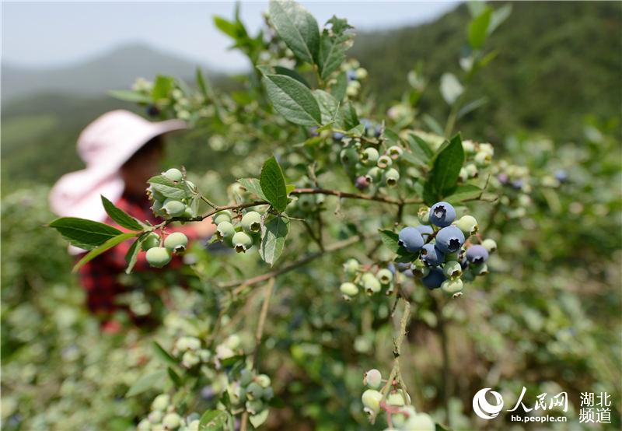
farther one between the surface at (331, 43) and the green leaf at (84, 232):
surface at (331, 43)
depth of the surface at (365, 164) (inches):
11.5
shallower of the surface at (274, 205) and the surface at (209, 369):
surface at (274, 205)
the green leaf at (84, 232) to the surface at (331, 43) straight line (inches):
7.9
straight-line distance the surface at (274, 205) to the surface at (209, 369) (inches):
7.1
